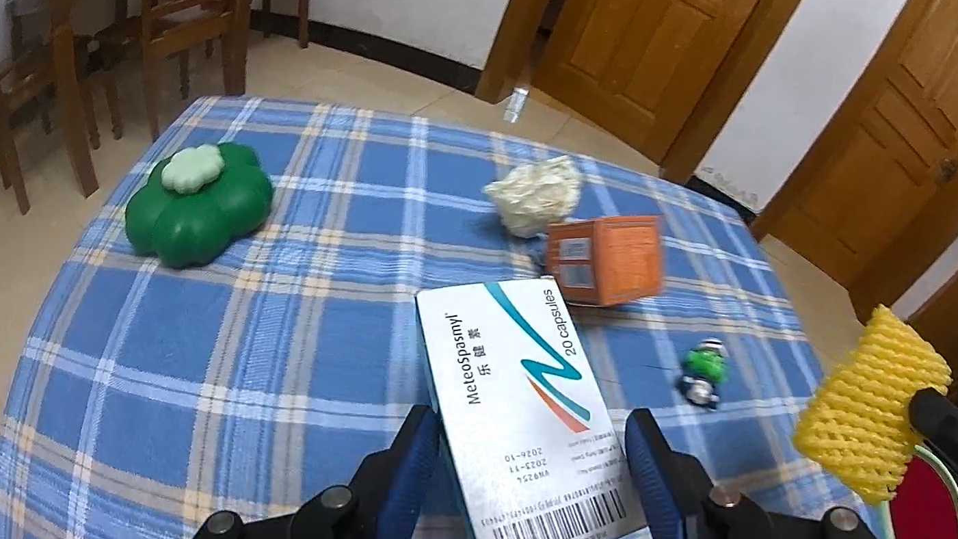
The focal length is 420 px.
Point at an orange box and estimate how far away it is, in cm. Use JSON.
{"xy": [608, 260], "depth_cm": 20.4}
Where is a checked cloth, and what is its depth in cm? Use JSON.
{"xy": [243, 381], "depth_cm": 14.6}
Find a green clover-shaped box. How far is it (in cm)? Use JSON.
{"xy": [182, 230], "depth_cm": 15.0}
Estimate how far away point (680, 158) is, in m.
1.60
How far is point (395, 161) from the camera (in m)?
0.27
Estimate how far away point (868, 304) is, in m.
1.74
